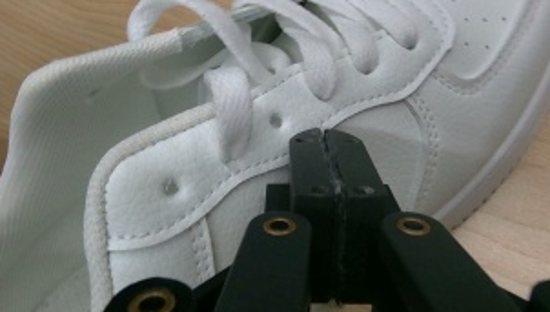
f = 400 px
How far into the scene is the sneaker near (288, 106), counting from the camera in m? around 0.11 m
From where this photo was taken, how far away is point (487, 84) in m? around 0.14 m
Please determine how far apart the sneaker near (288, 106) and point (405, 185) are. Use m. around 0.04 m
Along the viewing direction, how far away is point (452, 177) in m? around 0.13 m
I need to know which is nearer the camera, point (381, 26) or point (283, 199). point (283, 199)
